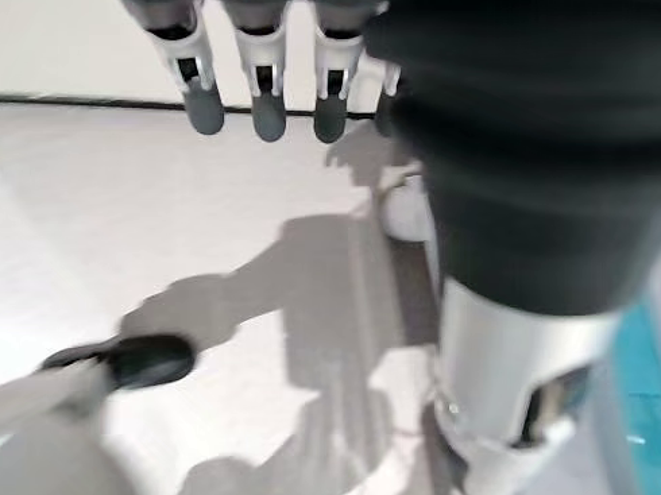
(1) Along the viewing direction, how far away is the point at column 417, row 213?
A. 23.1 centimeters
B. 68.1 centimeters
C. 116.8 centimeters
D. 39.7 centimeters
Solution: B
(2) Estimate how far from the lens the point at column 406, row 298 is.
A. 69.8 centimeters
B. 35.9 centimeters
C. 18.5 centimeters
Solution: A
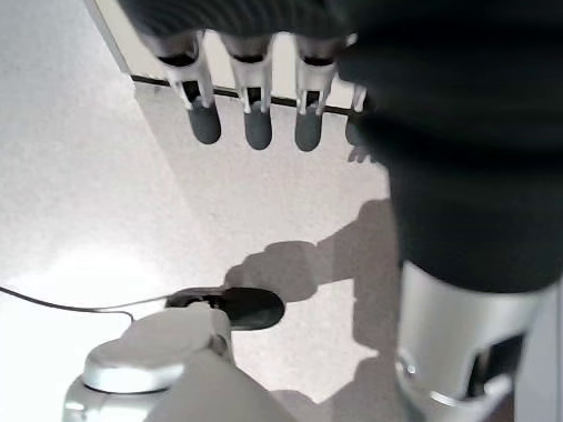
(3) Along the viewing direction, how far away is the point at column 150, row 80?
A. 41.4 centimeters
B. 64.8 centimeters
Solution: B
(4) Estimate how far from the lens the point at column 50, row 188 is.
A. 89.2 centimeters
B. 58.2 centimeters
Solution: B
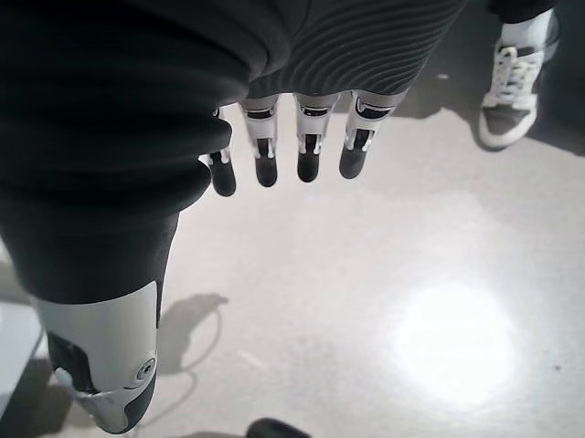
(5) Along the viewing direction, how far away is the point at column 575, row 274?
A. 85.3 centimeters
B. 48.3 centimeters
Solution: B
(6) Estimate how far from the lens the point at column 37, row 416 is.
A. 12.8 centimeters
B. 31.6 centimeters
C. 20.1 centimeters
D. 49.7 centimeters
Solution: D
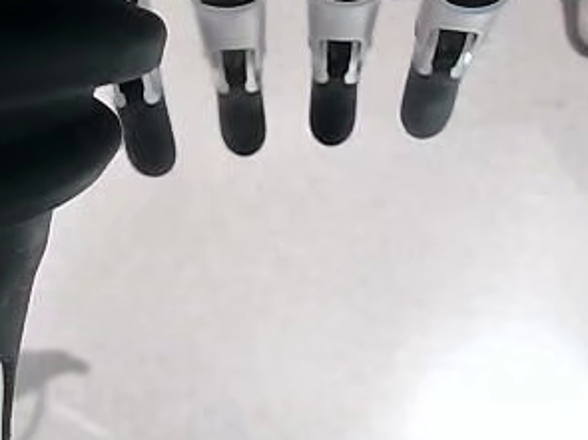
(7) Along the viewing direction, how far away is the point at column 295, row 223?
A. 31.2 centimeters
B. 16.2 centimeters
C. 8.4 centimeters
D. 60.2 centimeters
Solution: D
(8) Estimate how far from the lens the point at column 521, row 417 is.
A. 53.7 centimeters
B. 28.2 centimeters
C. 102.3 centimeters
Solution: A
